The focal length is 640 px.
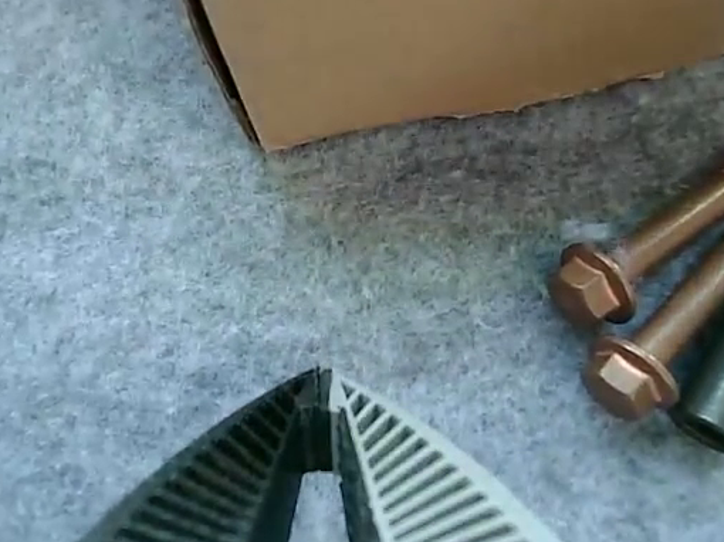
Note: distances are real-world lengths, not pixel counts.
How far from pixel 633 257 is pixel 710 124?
0.047 m

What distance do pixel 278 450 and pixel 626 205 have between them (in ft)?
0.335

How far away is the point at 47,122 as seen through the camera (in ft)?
0.556

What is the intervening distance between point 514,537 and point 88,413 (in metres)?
0.104

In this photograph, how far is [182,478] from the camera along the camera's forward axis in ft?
0.302

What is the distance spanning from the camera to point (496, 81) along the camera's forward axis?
0.484ft

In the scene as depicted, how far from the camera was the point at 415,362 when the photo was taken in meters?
0.147

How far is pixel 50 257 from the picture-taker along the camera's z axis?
158mm

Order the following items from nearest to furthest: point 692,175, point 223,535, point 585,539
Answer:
point 223,535 < point 585,539 < point 692,175

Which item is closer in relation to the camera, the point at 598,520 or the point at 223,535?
the point at 223,535

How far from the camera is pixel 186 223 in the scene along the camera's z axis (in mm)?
159

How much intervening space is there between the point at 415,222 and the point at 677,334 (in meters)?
0.062

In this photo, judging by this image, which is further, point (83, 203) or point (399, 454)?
point (83, 203)

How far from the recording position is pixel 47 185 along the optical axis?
0.541 feet

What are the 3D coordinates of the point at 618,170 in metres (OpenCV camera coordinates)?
(0.062, -0.024, 0.157)

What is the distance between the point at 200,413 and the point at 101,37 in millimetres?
107

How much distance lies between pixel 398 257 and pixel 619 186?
0.056 metres

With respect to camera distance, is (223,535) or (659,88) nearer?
(223,535)

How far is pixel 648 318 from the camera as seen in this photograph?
0.138 meters

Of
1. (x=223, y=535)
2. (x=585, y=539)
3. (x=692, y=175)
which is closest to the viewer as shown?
(x=223, y=535)

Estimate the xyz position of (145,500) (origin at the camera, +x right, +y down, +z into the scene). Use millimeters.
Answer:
(-30, 31, 87)

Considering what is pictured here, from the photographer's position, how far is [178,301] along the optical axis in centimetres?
15.2

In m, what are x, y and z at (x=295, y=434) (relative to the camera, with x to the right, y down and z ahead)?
(-0.012, 0.029, 0.111)
